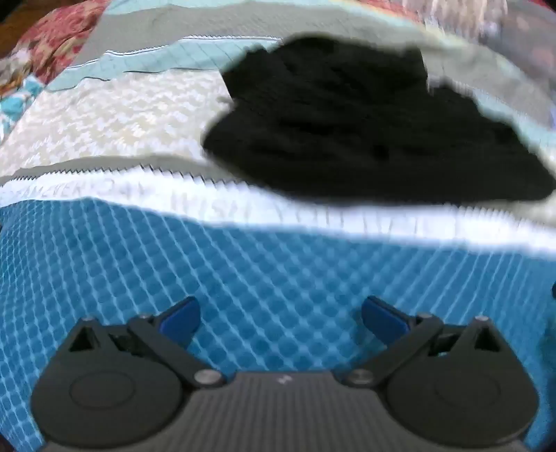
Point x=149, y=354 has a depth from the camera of 3 in.
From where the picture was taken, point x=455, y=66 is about 17 in away.
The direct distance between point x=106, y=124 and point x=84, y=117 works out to 4 in.
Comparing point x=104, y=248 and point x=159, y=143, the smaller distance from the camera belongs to point x=104, y=248.
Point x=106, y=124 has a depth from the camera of 12 in.
